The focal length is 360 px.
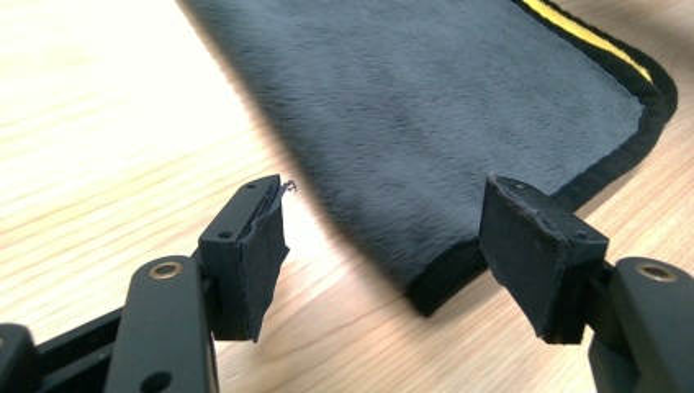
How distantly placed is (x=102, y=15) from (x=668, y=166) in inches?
11.30

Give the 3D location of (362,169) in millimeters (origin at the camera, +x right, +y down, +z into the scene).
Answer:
(6, -11, 143)

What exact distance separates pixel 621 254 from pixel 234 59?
188 millimetres

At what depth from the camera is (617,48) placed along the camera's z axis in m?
0.205

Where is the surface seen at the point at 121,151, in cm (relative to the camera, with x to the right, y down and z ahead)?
(-8.7, -1.8, 13.6)

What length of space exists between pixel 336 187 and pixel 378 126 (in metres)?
0.036

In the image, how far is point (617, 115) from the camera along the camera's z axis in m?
0.180

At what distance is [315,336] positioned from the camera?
0.112 m

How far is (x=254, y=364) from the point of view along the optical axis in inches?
4.15

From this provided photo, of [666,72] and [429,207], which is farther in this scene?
[666,72]

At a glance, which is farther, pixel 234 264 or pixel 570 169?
pixel 570 169

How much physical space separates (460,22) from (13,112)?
21.7 cm

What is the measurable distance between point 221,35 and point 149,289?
0.152m

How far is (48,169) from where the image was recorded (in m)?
0.129

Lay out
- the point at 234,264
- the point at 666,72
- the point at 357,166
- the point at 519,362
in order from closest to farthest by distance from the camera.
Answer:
the point at 234,264 < the point at 519,362 < the point at 357,166 < the point at 666,72

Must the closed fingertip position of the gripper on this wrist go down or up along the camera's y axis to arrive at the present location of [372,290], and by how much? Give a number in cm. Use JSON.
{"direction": "down", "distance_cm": 3.0}

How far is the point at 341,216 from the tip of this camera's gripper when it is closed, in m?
0.026

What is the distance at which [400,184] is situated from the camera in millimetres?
141

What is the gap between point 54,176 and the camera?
0.420 ft

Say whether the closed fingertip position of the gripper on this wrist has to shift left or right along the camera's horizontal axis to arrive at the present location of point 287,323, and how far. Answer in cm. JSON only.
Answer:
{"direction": "left", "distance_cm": 2.9}

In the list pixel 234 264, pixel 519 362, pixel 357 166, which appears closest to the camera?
pixel 234 264

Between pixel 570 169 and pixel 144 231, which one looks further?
pixel 570 169

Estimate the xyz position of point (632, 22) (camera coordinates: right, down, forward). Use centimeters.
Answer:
(19.3, -11.8, 23.8)

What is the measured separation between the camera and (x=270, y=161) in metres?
0.143

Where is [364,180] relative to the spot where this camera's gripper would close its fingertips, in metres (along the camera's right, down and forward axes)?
(-0.003, -0.008, 0.028)

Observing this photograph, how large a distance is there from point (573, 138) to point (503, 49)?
64mm

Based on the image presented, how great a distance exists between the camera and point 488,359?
115 millimetres
